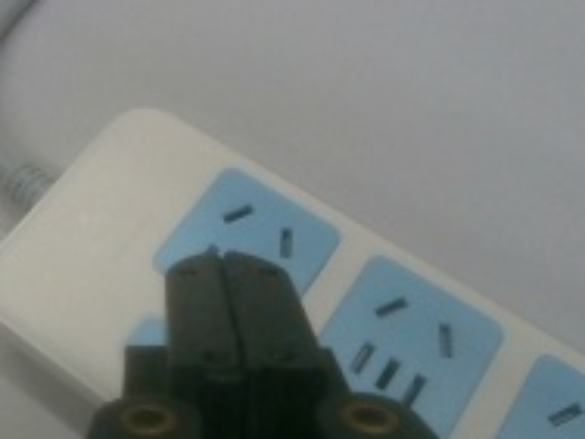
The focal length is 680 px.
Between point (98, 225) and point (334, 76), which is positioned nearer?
point (98, 225)

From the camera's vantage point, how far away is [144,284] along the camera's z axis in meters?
0.16

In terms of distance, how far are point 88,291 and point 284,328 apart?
7.9 cm

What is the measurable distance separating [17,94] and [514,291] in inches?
6.37

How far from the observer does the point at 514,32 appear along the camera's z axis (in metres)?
0.25

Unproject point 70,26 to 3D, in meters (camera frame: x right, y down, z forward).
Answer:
(-0.076, -0.066, 0.225)

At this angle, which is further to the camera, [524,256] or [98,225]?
[524,256]

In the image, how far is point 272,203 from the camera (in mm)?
170

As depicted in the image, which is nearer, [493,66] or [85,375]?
[85,375]

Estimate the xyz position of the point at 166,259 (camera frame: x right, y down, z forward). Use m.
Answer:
(-0.030, 0.010, 0.159)

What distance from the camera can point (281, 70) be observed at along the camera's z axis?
0.747 ft

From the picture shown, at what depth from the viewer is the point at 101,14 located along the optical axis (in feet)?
0.75

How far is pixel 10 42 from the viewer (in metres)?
0.22

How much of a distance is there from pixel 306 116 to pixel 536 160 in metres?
0.07

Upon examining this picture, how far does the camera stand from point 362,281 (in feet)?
0.54

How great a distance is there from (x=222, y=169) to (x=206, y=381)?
10.0 centimetres

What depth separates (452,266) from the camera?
0.20 metres

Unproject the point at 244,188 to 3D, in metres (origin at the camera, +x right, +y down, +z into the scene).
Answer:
(-0.013, -0.008, 0.171)

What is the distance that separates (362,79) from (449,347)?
10.3 centimetres

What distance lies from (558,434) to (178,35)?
16.1cm

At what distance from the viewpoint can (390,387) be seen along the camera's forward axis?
0.501 ft

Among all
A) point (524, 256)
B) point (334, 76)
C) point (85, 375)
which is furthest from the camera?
point (334, 76)

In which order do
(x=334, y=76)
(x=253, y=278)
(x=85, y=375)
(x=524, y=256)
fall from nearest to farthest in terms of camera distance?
(x=253, y=278) → (x=85, y=375) → (x=524, y=256) → (x=334, y=76)
